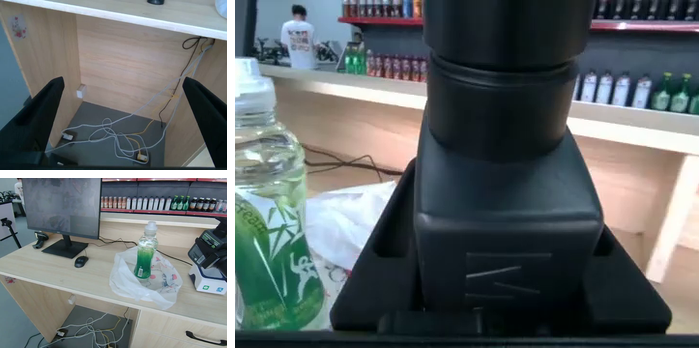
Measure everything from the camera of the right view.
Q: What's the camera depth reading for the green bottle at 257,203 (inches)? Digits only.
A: 7.9
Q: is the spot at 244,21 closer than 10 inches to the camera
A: No
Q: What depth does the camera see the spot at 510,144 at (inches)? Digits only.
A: 2.7
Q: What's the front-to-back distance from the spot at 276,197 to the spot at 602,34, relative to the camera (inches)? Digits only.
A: 56.8
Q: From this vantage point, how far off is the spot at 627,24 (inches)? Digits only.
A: 59.7
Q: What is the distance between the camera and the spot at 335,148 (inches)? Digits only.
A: 25.7
